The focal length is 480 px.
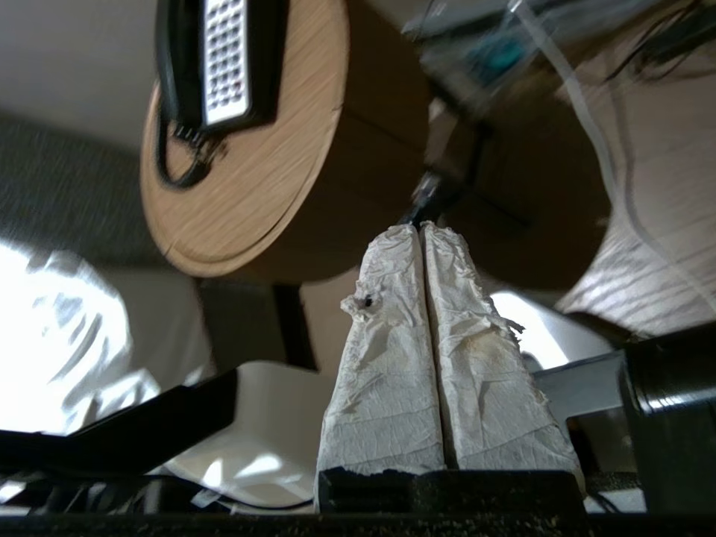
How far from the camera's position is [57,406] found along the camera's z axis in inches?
30.82

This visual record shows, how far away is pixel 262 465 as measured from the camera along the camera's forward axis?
1.148ft

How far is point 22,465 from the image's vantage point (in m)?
0.265

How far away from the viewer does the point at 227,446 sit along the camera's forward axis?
13.49 inches

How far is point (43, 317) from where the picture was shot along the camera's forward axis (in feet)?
2.735

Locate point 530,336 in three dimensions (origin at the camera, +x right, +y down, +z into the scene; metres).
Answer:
(0.243, 0.097, 0.670)

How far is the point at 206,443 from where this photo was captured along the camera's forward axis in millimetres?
338

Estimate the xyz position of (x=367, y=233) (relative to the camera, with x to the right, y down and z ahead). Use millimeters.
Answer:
(9, -41, 553)

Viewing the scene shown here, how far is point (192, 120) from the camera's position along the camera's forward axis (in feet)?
1.811

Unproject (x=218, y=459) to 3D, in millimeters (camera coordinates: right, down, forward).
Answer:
(-101, 137, 345)

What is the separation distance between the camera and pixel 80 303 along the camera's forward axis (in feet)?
2.817

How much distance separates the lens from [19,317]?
2.737 ft
